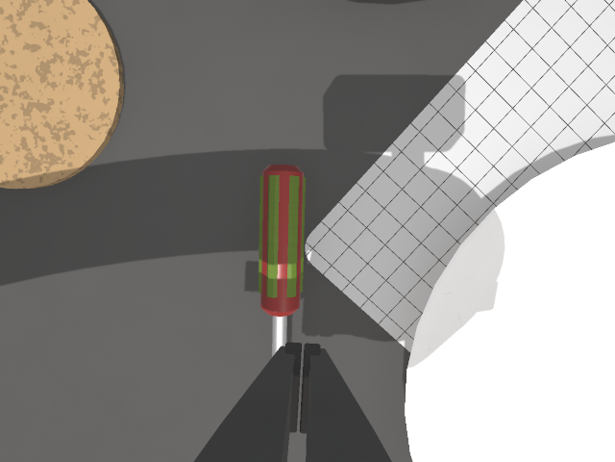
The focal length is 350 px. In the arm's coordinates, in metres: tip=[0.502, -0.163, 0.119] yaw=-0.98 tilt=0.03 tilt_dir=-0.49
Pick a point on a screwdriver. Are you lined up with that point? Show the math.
Screwdriver: pixel (281, 245)
Where the gripper would land: (301, 328)
Offset right in the picture ~ -0.011 m
Offset up in the picture ~ 0.046 m
Picture right, in the arm's axes = (cos(yaw), sin(yaw)) = (cos(-0.98), sin(-0.98)) = (0.557, -0.830)
Picture up, in the arm's axes = (-sin(yaw), cos(yaw)) = (0.830, 0.557)
Move = offset right * picture right + offset up * picture up = -0.011 * (0.557, -0.830) + 0.046 * (0.830, 0.557) = (0.032, 0.035) m
Target = tip + move = (0.502, -0.163) + (0.032, 0.035) = (0.534, -0.128) m
Length of the move = sqrt(0.032**2 + 0.035**2) = 0.047 m
Lined up (within 0.02 m)? 0.047 >= 0.02, so no
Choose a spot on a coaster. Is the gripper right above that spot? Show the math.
Coaster: pixel (55, 89)
Where the gripper would land: (301, 328)
Offset right in the picture ~ -0.121 m
Offset up in the picture ~ 0.112 m
Picture right, in the arm's axes = (cos(yaw), sin(yaw)) = (cos(-0.98), sin(-0.98)) = (0.557, -0.830)
Picture up, in the arm's axes = (-sin(yaw), cos(yaw)) = (0.830, 0.557)
Move = offset right * picture right + offset up * picture up = -0.121 * (0.557, -0.830) + 0.112 * (0.830, 0.557) = (0.026, 0.163) m
Target = tip + move = (0.502, -0.163) + (0.026, 0.163) = (0.528, 0.000) m
Length of the move = sqrt(0.026**2 + 0.163**2) = 0.165 m
Lined up (within 0.02 m)? 0.165 >= 0.02, so no
